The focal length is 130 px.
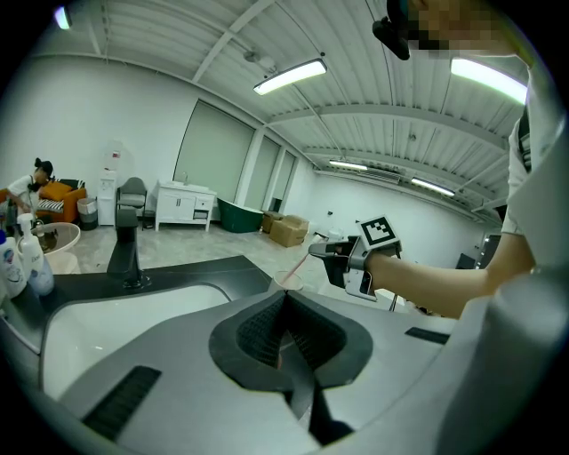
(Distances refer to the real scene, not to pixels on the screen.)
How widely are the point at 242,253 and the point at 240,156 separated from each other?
2.61 m

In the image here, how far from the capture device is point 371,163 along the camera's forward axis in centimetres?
377.1

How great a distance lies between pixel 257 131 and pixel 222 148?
1136 millimetres

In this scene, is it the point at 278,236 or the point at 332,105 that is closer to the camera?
the point at 332,105

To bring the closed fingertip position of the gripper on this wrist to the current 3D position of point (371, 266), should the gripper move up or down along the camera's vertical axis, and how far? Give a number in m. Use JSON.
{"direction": "down", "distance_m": 0.023}

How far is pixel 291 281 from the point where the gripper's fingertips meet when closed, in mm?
242

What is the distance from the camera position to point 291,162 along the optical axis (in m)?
4.79

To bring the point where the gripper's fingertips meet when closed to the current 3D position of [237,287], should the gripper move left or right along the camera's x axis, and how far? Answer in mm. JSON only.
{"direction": "left", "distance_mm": 154}

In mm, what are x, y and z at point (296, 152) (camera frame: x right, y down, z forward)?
(482, -2716, 4588)

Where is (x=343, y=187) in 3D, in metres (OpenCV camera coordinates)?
(2.461, -1.582, 5.108)

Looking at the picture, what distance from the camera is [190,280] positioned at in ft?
1.12

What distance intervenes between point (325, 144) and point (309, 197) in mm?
2605

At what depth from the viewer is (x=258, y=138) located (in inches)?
130.41

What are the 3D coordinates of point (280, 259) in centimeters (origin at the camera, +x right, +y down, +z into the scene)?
(-5.6, 65.2, 249.1)

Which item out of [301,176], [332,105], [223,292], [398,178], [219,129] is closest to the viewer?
[223,292]

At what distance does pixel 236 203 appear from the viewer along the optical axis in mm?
3649

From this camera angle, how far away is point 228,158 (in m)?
3.06

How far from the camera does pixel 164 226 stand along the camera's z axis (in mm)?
2128

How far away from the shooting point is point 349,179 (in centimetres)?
494.6

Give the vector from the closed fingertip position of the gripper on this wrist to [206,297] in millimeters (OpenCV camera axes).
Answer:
(-221, 146, 207)

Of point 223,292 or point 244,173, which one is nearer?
point 223,292

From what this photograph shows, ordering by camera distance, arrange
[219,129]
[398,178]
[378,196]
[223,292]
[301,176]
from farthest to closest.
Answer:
[301,176], [378,196], [398,178], [219,129], [223,292]

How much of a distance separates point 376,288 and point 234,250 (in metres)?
2.34

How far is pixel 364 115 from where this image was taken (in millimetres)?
1695

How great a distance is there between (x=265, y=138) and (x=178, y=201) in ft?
9.82

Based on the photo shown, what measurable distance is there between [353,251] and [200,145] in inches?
136.05

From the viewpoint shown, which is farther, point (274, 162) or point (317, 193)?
point (317, 193)
